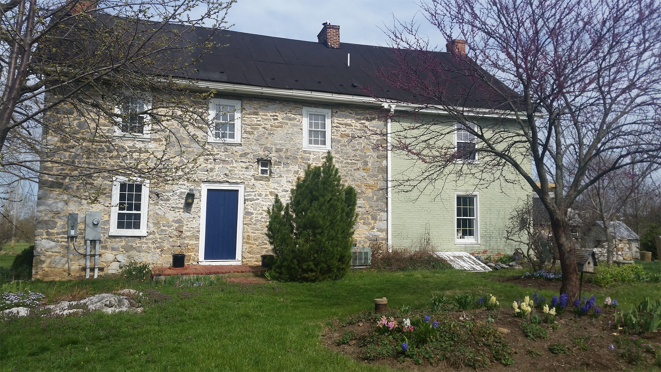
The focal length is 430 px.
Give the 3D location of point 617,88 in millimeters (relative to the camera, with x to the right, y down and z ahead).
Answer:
(3906, -1323, 5906)

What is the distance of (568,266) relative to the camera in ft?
20.5

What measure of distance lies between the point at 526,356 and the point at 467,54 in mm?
4625

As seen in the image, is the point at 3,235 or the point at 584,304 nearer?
the point at 584,304

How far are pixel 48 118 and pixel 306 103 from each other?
6.48m

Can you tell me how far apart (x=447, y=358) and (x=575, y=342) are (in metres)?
1.47

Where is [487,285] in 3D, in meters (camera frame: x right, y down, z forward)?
(3.36, 2.13, 9.26)

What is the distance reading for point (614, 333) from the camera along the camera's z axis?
4.95 metres

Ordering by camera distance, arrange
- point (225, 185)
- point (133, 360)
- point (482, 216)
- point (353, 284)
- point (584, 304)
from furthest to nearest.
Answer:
point (482, 216) > point (225, 185) > point (353, 284) > point (584, 304) > point (133, 360)

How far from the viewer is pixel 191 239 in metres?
11.5

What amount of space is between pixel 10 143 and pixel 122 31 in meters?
3.37

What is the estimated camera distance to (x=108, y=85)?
8.04 meters

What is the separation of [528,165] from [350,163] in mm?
6410

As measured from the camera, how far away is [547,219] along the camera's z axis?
12797mm

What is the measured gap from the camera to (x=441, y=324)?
5.05 metres

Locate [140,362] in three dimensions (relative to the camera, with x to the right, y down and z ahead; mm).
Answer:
(-2002, 1868, 4586)

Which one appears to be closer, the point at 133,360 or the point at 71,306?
the point at 133,360

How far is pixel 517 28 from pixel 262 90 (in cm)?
719

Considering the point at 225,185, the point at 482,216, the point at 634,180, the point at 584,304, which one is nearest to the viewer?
the point at 584,304

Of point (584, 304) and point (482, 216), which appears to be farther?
point (482, 216)

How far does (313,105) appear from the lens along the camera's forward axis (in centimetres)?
1280

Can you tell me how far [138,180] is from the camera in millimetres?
11250

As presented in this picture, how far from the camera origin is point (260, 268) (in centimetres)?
1122
